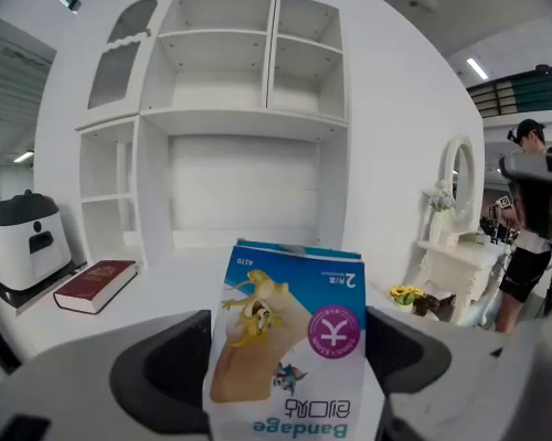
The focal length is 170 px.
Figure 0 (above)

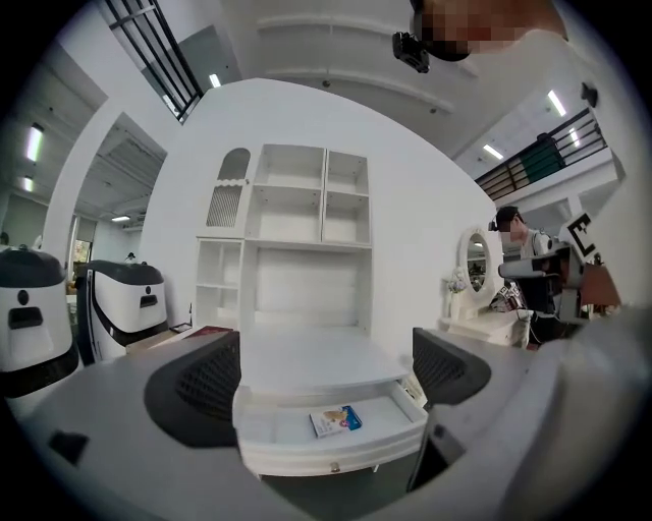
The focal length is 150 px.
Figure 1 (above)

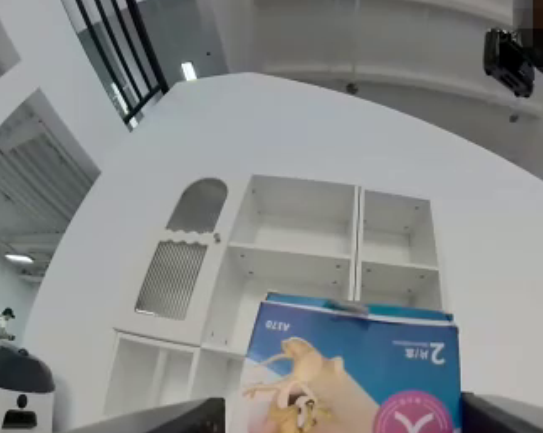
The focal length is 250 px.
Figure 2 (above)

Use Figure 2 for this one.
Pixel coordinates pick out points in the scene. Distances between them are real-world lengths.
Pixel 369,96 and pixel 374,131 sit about 350.6cm from each other.
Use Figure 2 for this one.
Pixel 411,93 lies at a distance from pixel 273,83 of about 321.4cm.
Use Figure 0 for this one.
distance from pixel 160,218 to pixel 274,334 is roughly 68.4cm
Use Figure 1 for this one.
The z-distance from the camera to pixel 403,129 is 126.9cm.
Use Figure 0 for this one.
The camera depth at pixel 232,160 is 74.0cm.
